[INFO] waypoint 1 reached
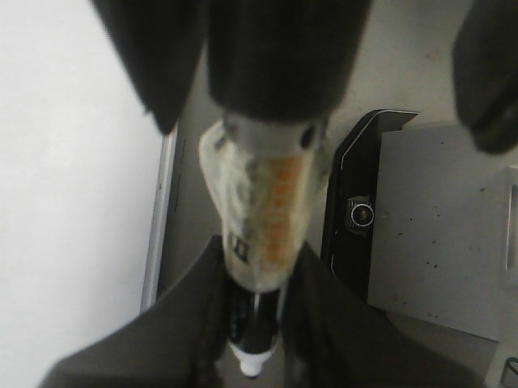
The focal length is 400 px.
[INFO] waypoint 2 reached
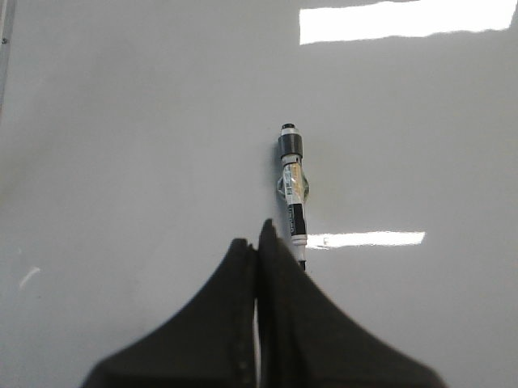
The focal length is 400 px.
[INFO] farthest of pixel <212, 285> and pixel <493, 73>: pixel <493, 73>
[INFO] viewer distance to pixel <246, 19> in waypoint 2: 43.5cm
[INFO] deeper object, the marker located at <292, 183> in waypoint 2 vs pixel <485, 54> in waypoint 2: pixel <485, 54> in waypoint 2
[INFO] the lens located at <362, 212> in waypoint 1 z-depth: 87.5cm
